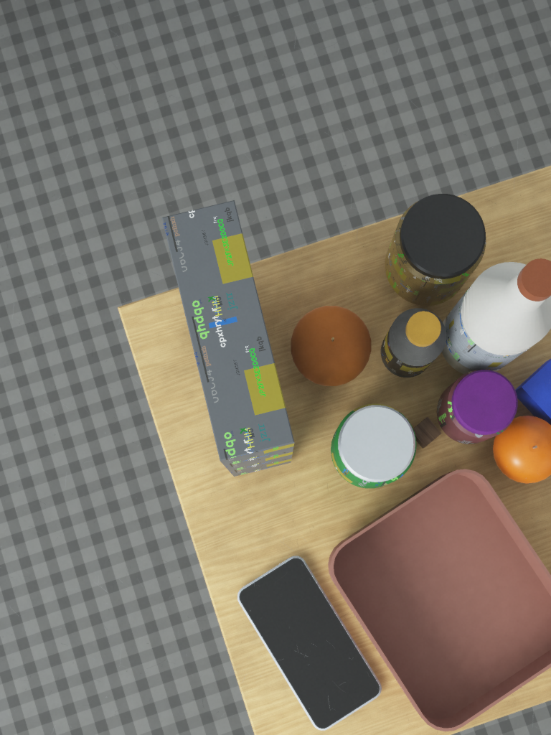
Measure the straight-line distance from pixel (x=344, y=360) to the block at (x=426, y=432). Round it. approx. 0.11 m
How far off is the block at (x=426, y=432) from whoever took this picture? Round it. approx. 1.18 m
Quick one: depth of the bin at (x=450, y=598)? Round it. approx. 1.18 m
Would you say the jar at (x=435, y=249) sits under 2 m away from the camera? yes
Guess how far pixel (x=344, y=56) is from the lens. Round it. approx. 2.19 m
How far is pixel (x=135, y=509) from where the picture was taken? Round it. approx. 2.08 m
